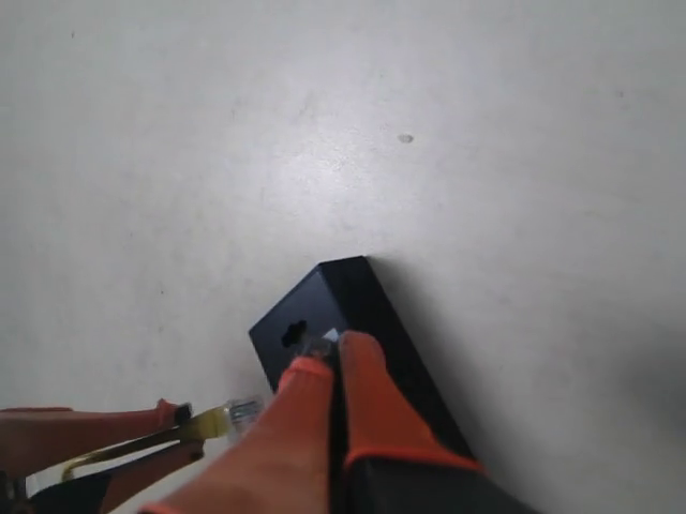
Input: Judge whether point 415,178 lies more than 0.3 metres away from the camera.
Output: nope
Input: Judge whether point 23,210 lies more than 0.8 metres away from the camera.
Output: nope
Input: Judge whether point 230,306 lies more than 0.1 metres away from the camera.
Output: yep
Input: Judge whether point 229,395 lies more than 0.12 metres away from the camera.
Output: yep
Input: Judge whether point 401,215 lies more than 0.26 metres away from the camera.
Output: nope
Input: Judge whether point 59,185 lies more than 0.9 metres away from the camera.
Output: nope
